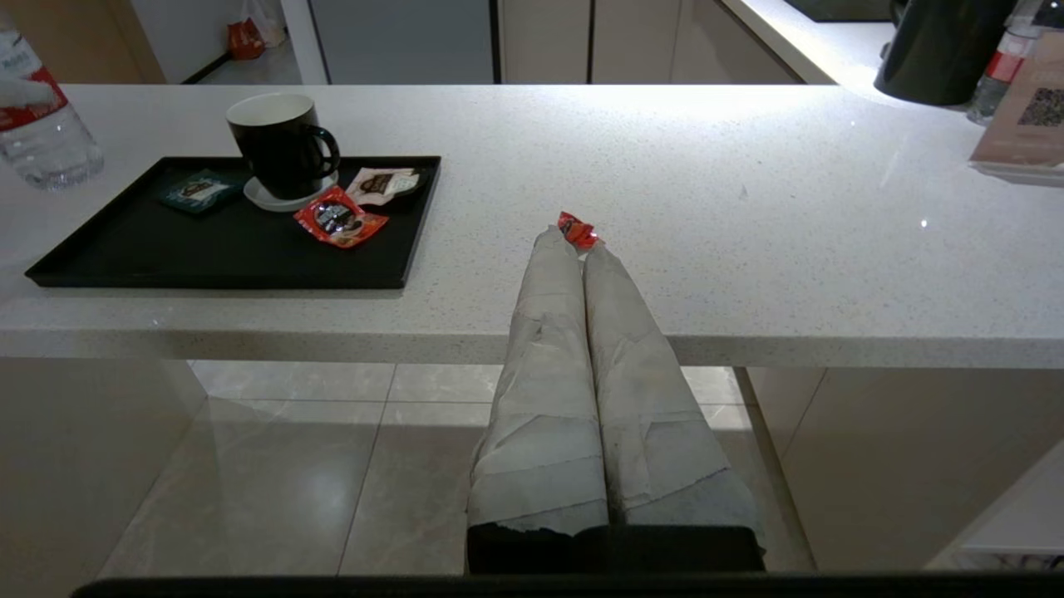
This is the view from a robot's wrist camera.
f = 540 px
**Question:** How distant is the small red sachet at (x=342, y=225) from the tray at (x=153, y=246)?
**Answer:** 19.3 cm

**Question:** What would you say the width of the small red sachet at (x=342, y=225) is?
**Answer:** 7.2 cm

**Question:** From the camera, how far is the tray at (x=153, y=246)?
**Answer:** 54.7 cm

